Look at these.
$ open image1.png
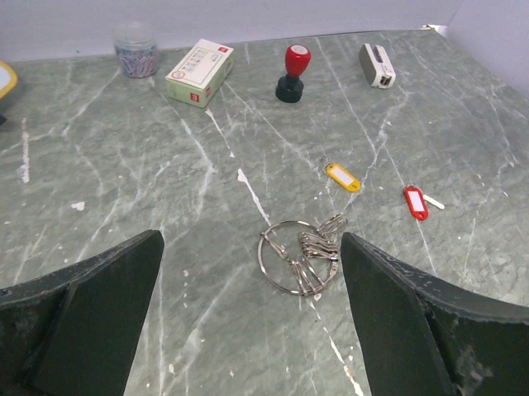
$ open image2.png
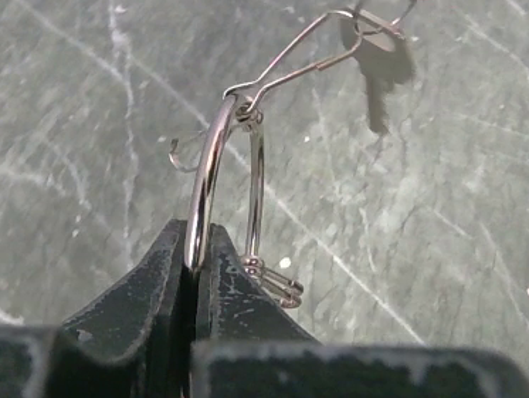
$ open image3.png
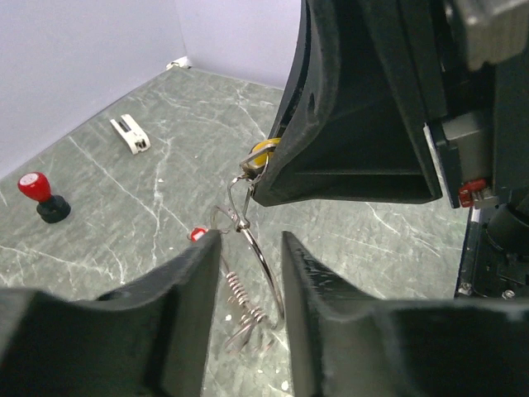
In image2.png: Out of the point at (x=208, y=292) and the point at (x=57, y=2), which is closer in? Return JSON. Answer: {"estimate": "point at (x=208, y=292)"}
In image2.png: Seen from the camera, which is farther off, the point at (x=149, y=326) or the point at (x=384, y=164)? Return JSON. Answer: {"estimate": "point at (x=384, y=164)"}
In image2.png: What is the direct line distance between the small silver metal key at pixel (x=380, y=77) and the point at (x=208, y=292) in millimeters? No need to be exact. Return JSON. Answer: {"estimate_mm": 377}
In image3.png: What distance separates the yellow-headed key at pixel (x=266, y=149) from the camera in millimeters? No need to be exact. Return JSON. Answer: {"estimate_mm": 131}
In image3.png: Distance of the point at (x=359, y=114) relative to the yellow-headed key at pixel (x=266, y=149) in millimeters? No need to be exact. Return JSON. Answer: {"estimate_mm": 45}
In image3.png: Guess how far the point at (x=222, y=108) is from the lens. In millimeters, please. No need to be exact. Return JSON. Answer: {"estimate_mm": 670}
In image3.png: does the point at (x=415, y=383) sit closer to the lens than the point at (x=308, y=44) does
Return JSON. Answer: {"estimate": true}
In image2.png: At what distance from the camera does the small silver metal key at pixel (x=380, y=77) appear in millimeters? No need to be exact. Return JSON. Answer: {"estimate_mm": 442}
